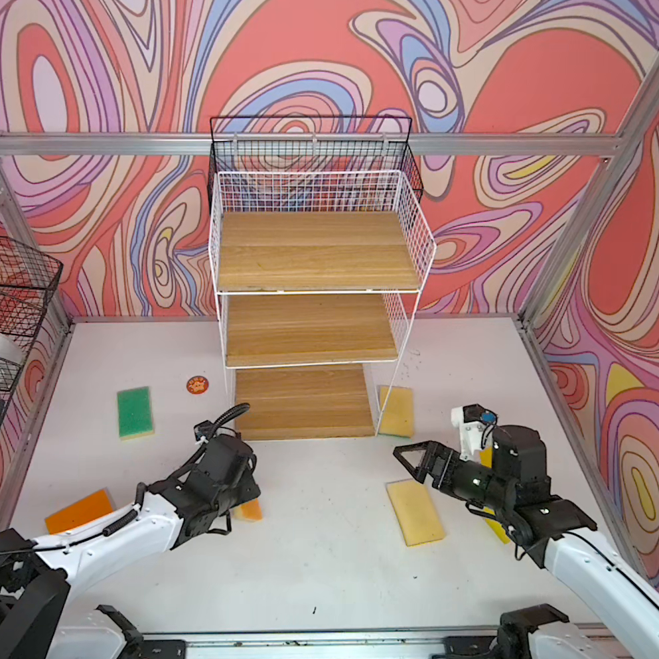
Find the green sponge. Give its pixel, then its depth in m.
(134, 405), 1.048 m
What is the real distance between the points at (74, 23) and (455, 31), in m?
0.634
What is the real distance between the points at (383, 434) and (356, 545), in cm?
23.9
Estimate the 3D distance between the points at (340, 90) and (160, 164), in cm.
37.5
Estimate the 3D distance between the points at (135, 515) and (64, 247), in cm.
77.3
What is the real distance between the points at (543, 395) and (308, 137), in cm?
76.4
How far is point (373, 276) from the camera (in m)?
0.723
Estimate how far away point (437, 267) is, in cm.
118.5
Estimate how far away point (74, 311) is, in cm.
125.0
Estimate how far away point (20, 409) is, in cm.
107.0
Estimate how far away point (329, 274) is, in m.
0.719
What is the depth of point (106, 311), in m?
1.252
